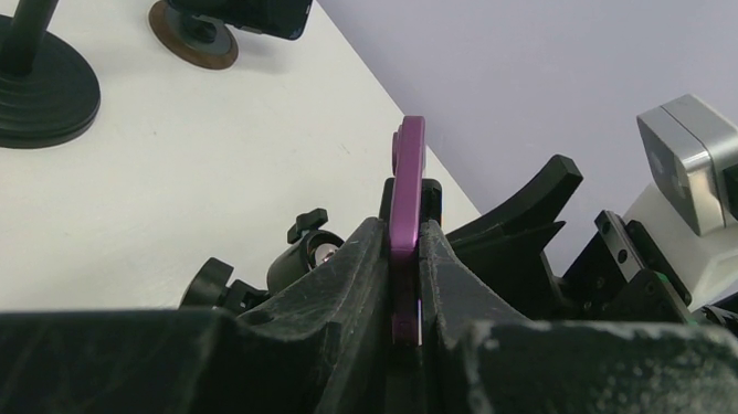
Which side of the frame should the arm head for if it wants to touch the gooseneck stand at (21, 82): right or left?
left
Suppose a fan blew on the gooseneck stand at (21, 82) from the side that faces away from the centre of the picture. Which way would it get pushed, left or right?
right
